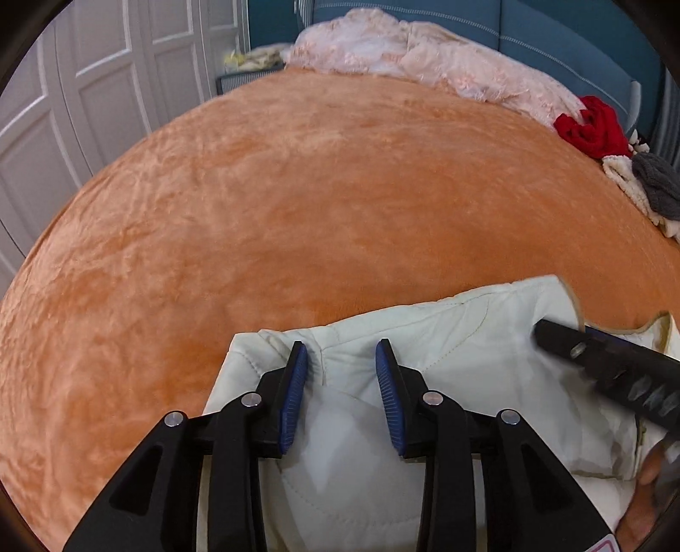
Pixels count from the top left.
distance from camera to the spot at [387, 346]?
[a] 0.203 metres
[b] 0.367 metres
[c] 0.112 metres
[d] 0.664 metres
[c] 0.112 metres
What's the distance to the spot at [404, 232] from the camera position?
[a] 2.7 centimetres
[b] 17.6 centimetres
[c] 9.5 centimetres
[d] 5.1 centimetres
[b] 17.6 centimetres
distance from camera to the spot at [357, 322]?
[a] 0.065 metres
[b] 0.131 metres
[b] 0.131 metres
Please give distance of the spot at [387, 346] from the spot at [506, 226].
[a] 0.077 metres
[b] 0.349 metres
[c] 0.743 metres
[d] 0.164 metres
[d] 0.164 metres
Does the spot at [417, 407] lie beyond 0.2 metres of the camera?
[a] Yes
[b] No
[b] No
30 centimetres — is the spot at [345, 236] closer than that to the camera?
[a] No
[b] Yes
[b] Yes
